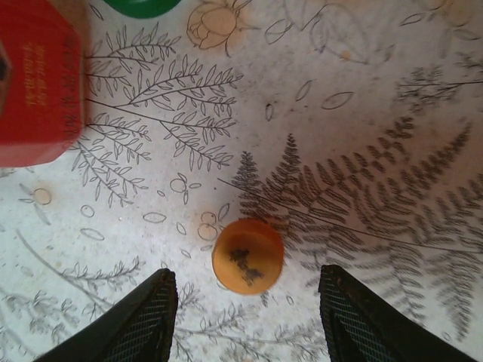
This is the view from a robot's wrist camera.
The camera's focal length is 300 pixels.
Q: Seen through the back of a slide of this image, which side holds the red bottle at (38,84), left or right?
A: Right
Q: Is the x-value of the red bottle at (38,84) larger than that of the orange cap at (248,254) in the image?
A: No
